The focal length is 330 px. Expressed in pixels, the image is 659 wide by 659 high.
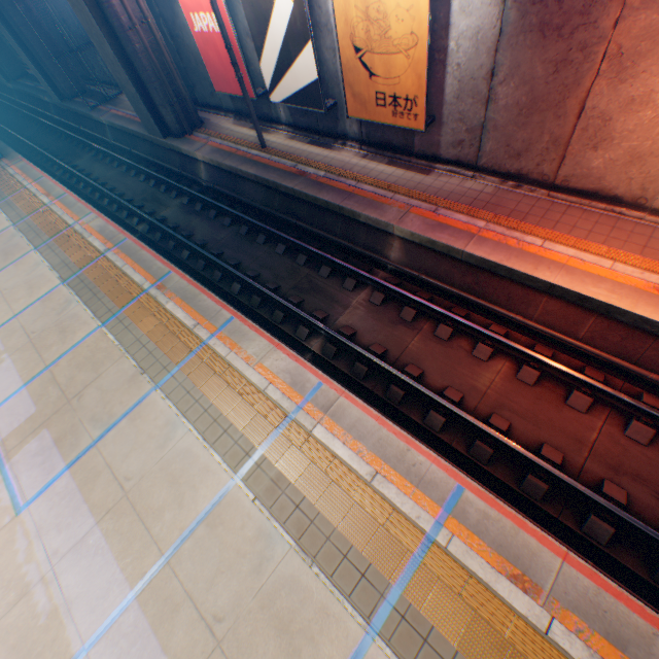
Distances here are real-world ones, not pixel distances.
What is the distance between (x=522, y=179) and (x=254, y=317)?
8.23m

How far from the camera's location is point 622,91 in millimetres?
6277

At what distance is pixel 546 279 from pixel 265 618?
26.1 ft

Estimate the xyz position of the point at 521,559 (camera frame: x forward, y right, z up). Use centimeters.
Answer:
(458, 267, -320)

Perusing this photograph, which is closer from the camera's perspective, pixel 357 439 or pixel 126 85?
pixel 357 439

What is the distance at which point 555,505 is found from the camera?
584cm

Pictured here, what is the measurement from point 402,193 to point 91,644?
37.5 feet

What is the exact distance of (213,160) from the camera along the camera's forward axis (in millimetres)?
13250

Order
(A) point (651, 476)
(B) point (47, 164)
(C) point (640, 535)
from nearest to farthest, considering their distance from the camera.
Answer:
1. (C) point (640, 535)
2. (A) point (651, 476)
3. (B) point (47, 164)

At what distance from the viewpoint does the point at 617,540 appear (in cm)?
543

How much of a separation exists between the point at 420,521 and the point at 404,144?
10125mm

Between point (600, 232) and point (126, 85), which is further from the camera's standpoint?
point (126, 85)

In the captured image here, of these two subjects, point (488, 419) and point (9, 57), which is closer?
point (488, 419)

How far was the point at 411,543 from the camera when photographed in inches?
193

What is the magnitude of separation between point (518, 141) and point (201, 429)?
986 cm

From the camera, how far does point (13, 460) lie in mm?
7027

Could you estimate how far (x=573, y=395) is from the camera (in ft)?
21.9

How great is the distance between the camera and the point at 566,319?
23.8ft

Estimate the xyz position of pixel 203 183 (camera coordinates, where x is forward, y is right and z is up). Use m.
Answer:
(14.73, -5.64, 6.51)

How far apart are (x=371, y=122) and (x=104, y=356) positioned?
9694 millimetres

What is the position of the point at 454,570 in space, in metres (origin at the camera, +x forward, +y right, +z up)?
(4.62, 1.76, -3.39)

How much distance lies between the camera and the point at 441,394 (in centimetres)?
734

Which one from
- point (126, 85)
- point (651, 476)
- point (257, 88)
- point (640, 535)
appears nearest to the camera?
point (640, 535)
